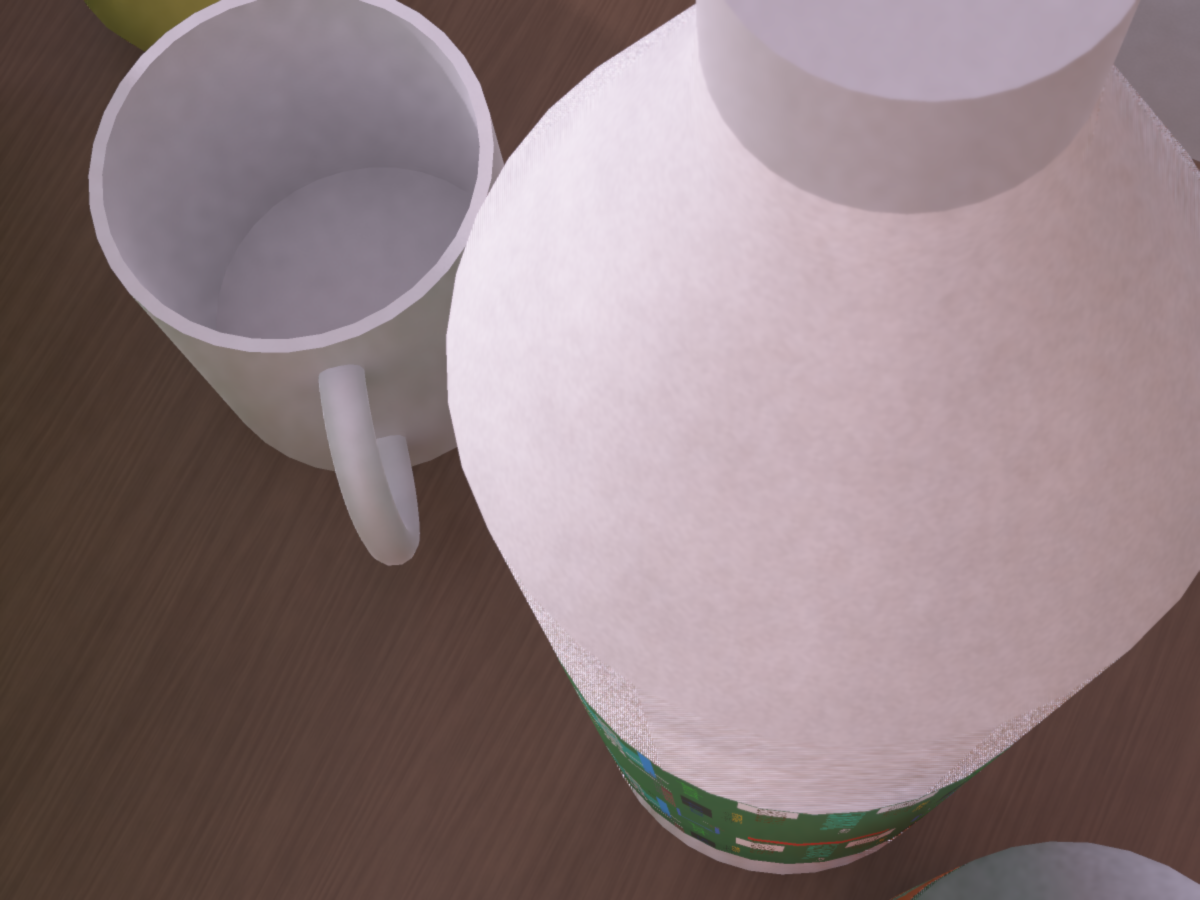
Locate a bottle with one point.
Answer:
[837, 400]

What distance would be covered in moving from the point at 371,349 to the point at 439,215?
10.0cm

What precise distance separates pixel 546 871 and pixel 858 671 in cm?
25.0

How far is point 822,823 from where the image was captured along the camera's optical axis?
256mm

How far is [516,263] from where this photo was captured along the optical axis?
0.543ft

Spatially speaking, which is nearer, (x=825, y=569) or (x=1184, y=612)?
(x=825, y=569)

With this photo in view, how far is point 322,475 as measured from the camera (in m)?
0.427

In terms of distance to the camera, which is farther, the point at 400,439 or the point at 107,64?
the point at 107,64

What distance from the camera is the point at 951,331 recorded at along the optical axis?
13.0 centimetres

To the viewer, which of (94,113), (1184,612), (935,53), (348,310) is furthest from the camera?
(94,113)

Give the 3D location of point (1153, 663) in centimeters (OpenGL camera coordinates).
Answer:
(13.3, -5.1, -39.7)

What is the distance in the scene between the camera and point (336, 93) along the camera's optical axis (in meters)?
0.410

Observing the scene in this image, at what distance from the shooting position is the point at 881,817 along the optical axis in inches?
10.23

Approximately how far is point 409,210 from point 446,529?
0.088 m

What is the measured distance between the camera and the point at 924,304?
0.127 metres

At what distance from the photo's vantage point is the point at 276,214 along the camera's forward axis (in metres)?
0.446

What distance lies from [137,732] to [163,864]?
1.30 inches

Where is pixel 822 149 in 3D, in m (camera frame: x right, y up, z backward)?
(0.015, 0.020, -0.111)
